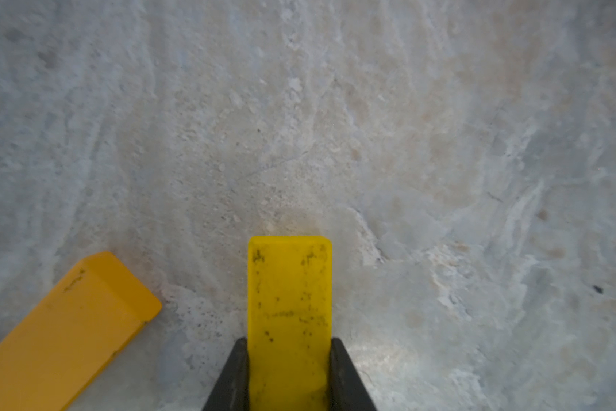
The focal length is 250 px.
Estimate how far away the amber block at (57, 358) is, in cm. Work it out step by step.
Real span: about 2.9 cm
Opposite edges: (20, 322), (86, 386)
Span in pixels = sqrt((86 - 20)^2 + (386 - 322)^2) = 92 px
Distance = focal length * real span / span in pixels = 250 * 2.9 / 92 = 7.9 cm
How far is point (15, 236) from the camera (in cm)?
9.1
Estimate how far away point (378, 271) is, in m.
0.103
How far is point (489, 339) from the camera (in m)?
0.108
